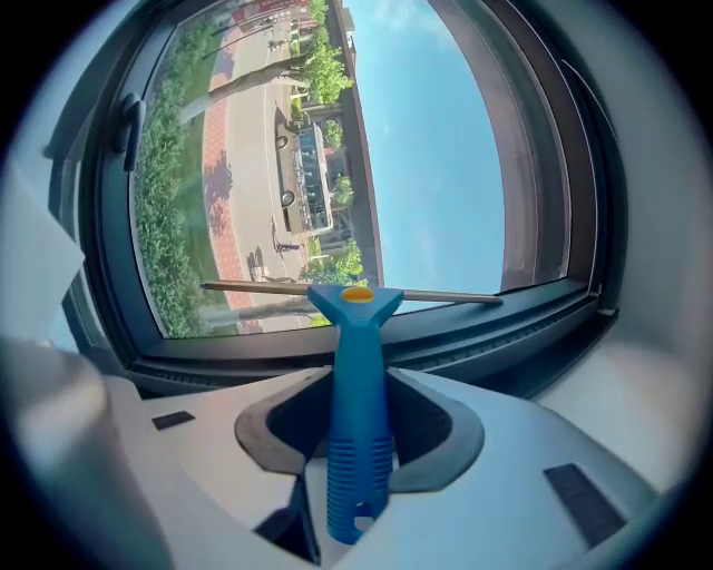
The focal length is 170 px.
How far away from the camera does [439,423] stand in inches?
2.10

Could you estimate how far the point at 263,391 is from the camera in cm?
6.6

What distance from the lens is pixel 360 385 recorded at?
9.2cm

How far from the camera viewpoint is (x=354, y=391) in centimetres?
9.0

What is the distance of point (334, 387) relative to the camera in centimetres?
9.4

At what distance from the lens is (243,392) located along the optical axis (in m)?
0.06

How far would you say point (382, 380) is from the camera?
0.09 m

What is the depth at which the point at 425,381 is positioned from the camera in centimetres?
7.8
